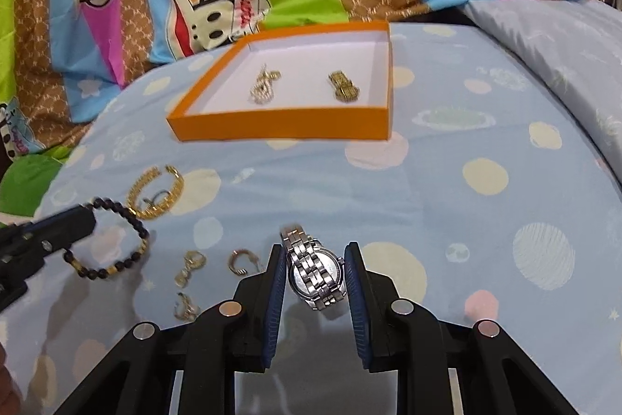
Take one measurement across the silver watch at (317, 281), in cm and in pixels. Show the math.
True size ≈ 3.5 cm
Endpoints: (309, 235), (322, 309)
Apparent size = √((322 − 309)² + (309 − 235)²) = 75 px
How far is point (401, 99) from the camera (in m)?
0.25
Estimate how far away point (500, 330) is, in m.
0.06
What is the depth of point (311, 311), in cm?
14.4
